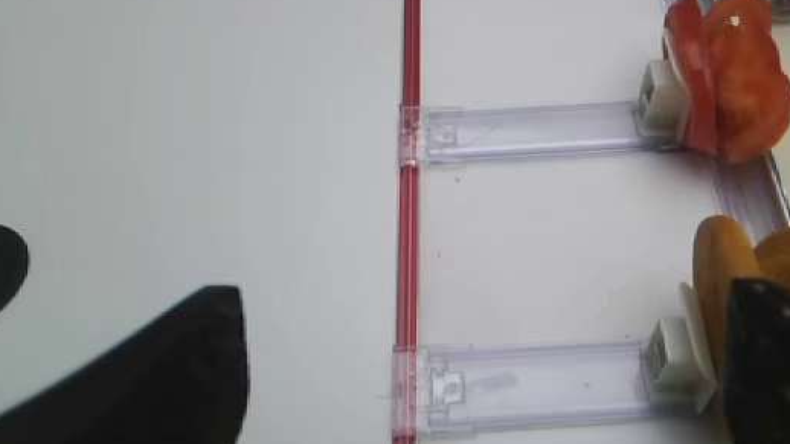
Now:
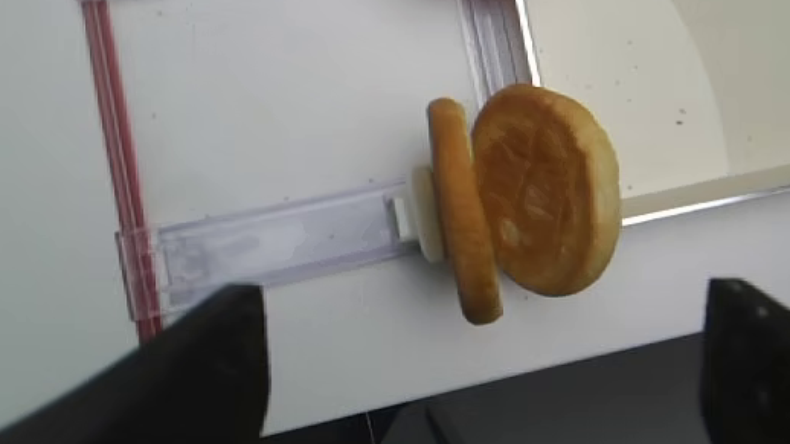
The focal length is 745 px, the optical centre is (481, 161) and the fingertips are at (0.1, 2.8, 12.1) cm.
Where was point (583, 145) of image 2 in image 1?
out of view
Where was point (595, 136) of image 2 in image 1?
out of view
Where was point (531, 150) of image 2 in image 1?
out of view
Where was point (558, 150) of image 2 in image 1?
out of view
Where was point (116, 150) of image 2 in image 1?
[405, 280]
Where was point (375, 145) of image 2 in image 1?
[632, 305]
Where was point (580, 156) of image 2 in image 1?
out of view
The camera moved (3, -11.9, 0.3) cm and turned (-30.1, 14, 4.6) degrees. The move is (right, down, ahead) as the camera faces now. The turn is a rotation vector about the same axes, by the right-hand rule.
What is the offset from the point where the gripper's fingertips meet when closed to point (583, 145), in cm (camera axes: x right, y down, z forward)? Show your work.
In image 1: out of view, so can't triangulate
Estimated depth ≈ 27.8 cm
Right of the camera = (x - centre x) × depth / focal length = (583 - 481) × 27.8 / 745 = 3.8 cm
Down from the camera = (y - centre y) × depth / focal length = (145 - 161) × 27.8 / 745 = -0.6 cm
From the fingertips = (right, down, depth) - fingertips = (3.8, -0.6, 27.8) - (0.1, 2.8, 12.1) = (3.7, -3.4, 15.7) cm
Is that point where the fingertips would close? no
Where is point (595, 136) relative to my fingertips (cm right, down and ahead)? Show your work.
In image 1: out of view, so can't triangulate
Estimated depth ≈ 27.9 cm
Right of the camera = (x - centre x) × depth / focal length = (595 - 481) × 27.9 / 745 = 4.3 cm
Down from the camera = (y - centre y) × depth / focal length = (136 - 161) × 27.9 / 745 = -0.9 cm
From the fingertips = (right, down, depth) - fingertips = (4.3, -0.9, 27.9) - (0.1, 2.8, 12.1) = (4.2, -3.7, 15.8) cm
Is that point where the fingertips would close? no
